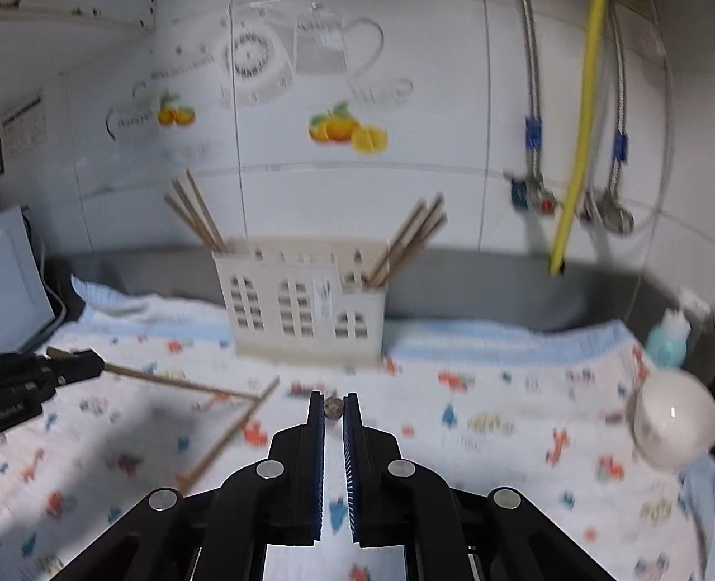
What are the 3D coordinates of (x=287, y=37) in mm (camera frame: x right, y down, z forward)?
(-80, -328, 348)

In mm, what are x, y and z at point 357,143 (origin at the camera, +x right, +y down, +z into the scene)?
(3, -187, 413)

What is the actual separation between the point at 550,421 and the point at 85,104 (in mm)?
803

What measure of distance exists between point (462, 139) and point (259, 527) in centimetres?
44.9

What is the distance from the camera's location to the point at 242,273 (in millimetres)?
362

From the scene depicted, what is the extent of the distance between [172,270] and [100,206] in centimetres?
19.6

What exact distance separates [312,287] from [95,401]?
1.032 feet

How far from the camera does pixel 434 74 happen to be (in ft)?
1.192

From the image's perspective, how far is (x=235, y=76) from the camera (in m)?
0.373

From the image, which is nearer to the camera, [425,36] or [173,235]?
[425,36]

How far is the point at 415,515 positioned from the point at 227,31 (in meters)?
0.519

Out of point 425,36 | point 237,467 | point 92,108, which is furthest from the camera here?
point 92,108

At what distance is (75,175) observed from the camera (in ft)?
1.420

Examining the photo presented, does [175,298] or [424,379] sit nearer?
[424,379]

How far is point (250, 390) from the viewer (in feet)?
1.206

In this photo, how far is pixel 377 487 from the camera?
0.072 m

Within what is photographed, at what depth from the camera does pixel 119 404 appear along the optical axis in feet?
1.072

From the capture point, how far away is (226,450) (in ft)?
0.951

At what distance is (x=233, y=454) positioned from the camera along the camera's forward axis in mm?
287

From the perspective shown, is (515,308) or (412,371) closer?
(412,371)

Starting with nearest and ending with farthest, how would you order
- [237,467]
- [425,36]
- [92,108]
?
[237,467], [425,36], [92,108]

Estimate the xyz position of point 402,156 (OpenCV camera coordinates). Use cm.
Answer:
(6.0, -17.2, 41.7)

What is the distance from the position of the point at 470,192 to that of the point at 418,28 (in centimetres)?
23.0
